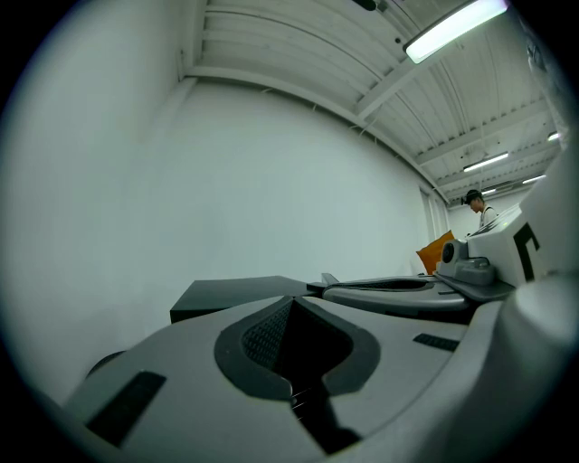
pixel (335,222) depth estimate:
1.061 meters
viewer distance to pixel (210,158):
0.753 meters
distance from camera to pixel (251,112):
0.926 meters
closer to viewer pixel (194,246) vs pixel (358,252):
pixel (194,246)
nearer to lens (pixel (365,193) / pixel (285,137)):
pixel (285,137)
